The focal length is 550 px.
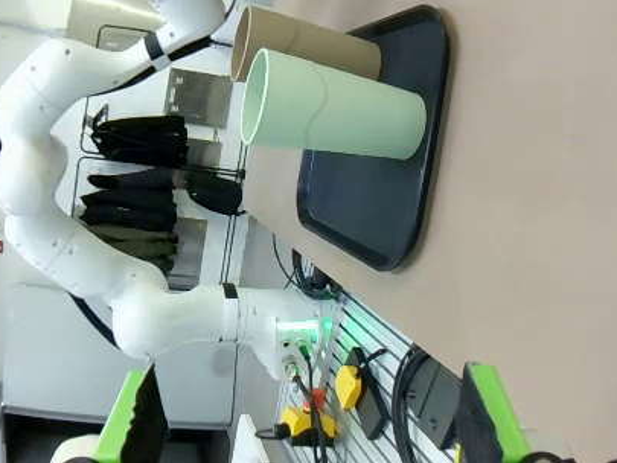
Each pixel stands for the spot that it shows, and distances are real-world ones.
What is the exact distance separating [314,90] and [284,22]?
0.151 meters

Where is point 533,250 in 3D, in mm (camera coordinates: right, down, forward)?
(154, 13, 356)

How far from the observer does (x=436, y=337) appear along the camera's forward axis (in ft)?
1.491

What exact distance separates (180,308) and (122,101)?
3.655 meters

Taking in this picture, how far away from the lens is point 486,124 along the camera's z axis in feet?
1.377

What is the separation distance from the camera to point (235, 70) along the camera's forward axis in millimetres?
610

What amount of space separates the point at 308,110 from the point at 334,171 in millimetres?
256

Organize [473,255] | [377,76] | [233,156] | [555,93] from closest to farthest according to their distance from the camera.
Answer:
1. [555,93]
2. [473,255]
3. [377,76]
4. [233,156]

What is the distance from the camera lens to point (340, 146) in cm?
49.8

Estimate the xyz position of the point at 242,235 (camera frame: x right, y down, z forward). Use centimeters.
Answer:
(-55.5, 3.3, 467.4)

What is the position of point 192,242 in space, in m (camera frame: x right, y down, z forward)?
(-0.969, 0.097, 4.567)

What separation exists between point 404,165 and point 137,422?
450 mm

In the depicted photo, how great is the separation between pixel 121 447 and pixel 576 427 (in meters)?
0.288

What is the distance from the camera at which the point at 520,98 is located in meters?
0.381

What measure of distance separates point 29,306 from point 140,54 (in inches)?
156.60

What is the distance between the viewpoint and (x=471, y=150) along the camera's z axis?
438 millimetres

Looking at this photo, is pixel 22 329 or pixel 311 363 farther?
pixel 22 329

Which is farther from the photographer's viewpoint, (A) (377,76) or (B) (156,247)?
(B) (156,247)

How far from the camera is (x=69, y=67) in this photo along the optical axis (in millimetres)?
714

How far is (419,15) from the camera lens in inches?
20.13

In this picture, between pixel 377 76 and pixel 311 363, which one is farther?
pixel 311 363

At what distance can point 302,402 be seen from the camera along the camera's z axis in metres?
1.000

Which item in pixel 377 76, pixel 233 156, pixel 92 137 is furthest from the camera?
pixel 233 156
